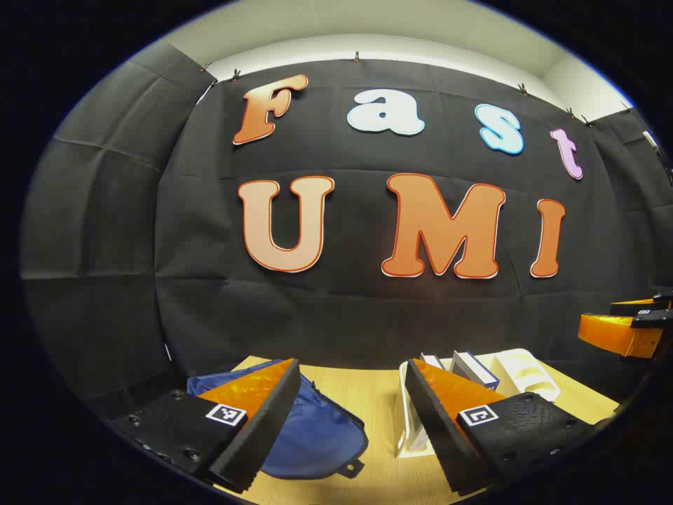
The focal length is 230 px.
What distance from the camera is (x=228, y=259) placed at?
2.291ft

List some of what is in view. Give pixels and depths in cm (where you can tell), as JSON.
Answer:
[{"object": "wooden table", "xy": [367, 393], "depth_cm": 54.4}, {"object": "blue schoolbag", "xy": [315, 435]}]

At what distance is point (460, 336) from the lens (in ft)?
2.01

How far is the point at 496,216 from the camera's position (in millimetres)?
535

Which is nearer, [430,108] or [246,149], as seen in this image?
[430,108]

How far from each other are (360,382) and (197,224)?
79.0 centimetres

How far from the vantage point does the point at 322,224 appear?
637mm

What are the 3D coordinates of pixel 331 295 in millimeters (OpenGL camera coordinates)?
(-17, -146, -659)

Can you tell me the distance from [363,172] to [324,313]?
49.5 cm

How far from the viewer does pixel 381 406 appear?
0.47 m

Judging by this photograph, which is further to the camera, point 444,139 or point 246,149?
point 246,149

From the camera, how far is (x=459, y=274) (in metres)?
0.58

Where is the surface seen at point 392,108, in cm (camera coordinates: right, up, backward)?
(17.2, 53.7, -57.4)

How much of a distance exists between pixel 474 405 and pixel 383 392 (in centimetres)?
62.4

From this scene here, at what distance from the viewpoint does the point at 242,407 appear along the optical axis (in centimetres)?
7.1

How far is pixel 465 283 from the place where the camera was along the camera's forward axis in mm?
587

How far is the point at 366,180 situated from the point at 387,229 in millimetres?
172
